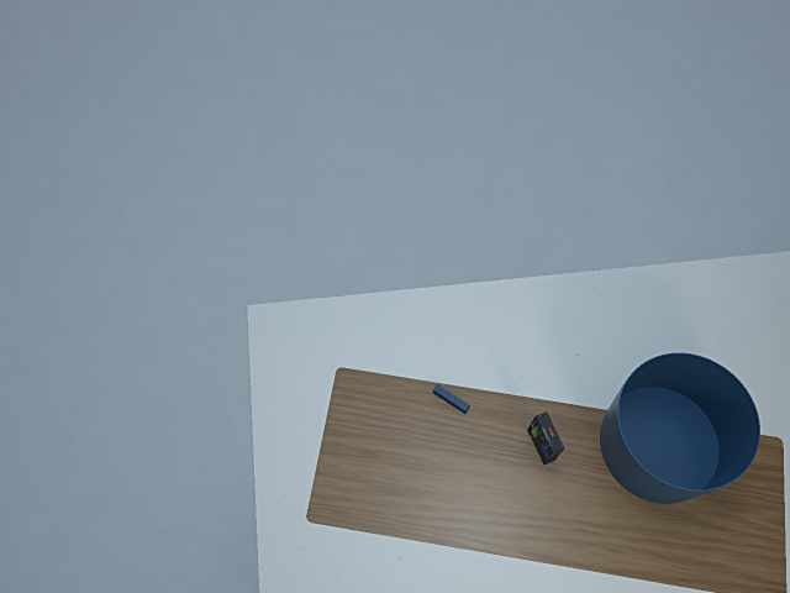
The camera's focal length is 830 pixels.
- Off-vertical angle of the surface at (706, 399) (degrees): 4
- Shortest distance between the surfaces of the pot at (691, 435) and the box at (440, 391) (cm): 17.5
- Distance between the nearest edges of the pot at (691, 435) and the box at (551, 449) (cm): 5.9
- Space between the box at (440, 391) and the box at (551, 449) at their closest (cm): 8.1
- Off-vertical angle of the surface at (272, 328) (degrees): 90
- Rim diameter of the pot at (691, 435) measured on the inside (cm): 16.7
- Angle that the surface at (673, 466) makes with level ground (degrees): 0
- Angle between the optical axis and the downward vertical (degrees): 24
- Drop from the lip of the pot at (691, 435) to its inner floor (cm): 11.6
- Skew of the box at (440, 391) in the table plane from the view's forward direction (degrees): 56
